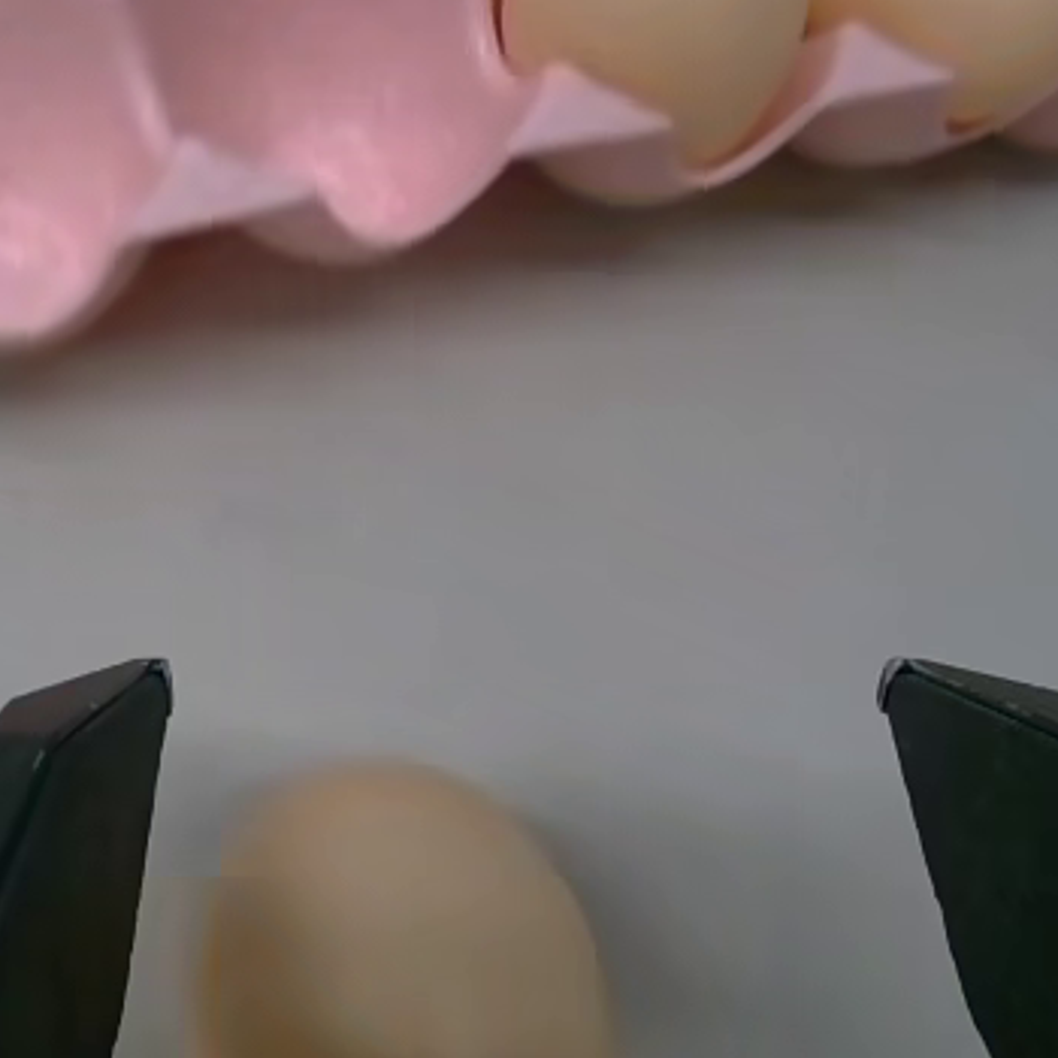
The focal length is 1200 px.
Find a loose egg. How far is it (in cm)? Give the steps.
Position in the image: (400, 1029)
Endpoints: (191, 1042), (612, 1042)
Size in the image = 612 - 191 = 421 px
True size ≈ 3.7 cm
Distance from the camera = focal length × true size / size in the image = 1200 × 3.7 / 421 = 10.5 cm
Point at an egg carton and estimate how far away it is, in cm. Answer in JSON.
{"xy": [25, 194], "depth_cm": 14.6}
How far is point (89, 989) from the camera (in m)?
0.082
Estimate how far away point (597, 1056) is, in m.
0.103
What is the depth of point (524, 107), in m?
0.145
